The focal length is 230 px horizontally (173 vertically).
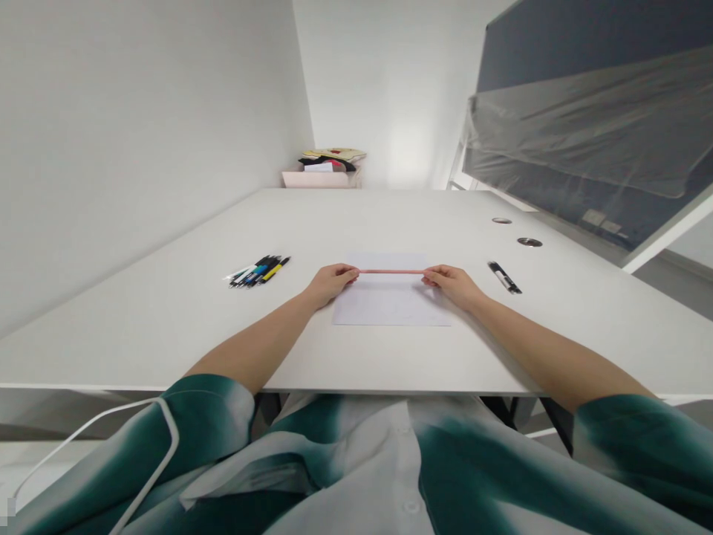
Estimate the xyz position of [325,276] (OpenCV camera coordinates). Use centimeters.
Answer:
(-5.6, 2.3, 43.9)

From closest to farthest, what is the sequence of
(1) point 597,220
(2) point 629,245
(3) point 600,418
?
(3) point 600,418 → (2) point 629,245 → (1) point 597,220

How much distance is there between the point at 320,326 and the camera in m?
0.395

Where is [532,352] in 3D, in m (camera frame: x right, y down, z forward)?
(0.239, 0.153, 0.296)

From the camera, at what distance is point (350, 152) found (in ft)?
6.581

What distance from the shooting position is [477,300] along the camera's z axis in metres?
0.377

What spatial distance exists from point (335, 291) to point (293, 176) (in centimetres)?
138.9

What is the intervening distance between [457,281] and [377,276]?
180 millimetres

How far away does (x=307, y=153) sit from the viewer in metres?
1.894

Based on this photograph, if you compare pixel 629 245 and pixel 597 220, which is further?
pixel 597 220

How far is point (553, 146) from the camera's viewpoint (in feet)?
2.625

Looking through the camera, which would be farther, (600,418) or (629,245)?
(629,245)

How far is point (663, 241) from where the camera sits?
1.673 ft

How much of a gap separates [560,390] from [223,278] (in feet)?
2.112

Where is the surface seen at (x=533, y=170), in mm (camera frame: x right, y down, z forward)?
(775, -563, 964)

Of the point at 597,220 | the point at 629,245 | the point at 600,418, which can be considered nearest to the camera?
the point at 600,418

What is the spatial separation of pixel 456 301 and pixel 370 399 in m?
0.254

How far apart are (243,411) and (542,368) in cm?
36.9

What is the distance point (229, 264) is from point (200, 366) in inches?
14.79

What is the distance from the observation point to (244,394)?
0.272 metres

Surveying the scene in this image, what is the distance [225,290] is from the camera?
510 millimetres

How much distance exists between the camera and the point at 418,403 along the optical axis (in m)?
0.344
